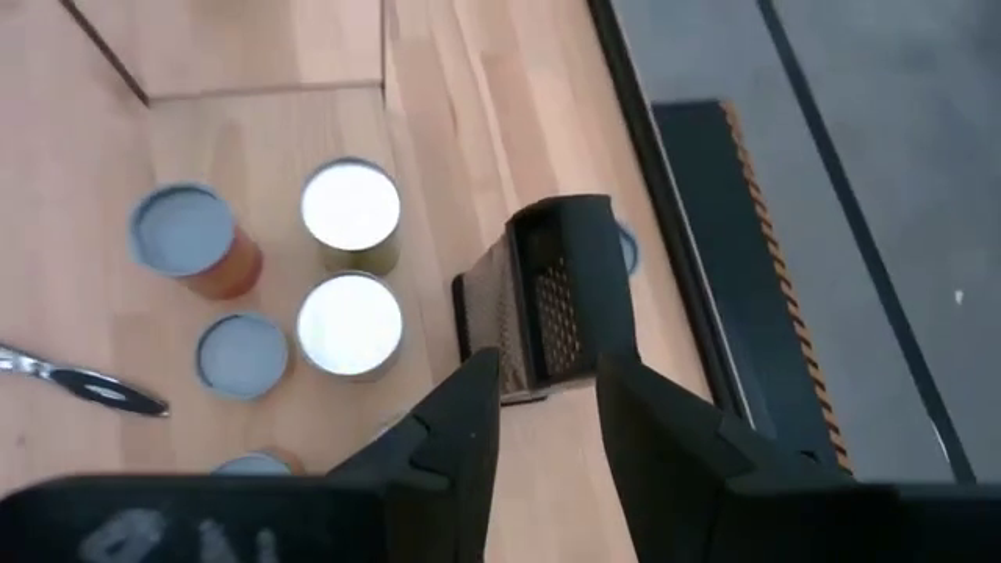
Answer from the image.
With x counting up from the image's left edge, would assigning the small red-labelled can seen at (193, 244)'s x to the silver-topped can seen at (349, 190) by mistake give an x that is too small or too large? Too small
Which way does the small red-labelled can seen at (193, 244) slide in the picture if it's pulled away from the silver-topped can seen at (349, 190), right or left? Left
